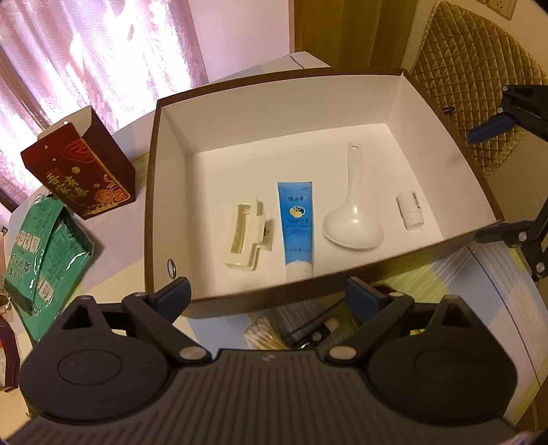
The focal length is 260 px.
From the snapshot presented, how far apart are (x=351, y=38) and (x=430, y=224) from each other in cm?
54.1

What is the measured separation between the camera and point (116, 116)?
116.6 centimetres

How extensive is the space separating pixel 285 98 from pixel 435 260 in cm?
28.7

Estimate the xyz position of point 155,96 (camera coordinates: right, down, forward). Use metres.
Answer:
(-0.626, -0.677, 1.206)

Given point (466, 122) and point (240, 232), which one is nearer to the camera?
point (240, 232)

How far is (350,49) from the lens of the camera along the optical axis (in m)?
0.56

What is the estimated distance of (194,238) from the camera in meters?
0.31

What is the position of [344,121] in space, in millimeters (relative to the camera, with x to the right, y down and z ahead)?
(120, -151, 367)

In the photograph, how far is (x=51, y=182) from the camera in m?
0.24

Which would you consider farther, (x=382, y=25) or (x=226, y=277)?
(x=382, y=25)

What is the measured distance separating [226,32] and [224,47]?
0.10 metres

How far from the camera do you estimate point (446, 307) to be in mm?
73

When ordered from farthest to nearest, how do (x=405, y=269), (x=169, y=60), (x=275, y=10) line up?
(x=169, y=60), (x=275, y=10), (x=405, y=269)

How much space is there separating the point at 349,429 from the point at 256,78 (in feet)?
1.07

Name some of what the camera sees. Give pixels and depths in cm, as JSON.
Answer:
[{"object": "box", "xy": [428, 103], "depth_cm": 25.7}, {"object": "cream hair clip", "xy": [247, 236], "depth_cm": 28.4}]

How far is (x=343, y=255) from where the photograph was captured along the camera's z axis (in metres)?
0.29

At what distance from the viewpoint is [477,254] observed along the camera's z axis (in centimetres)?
27.4

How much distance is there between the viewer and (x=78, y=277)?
0.963 ft
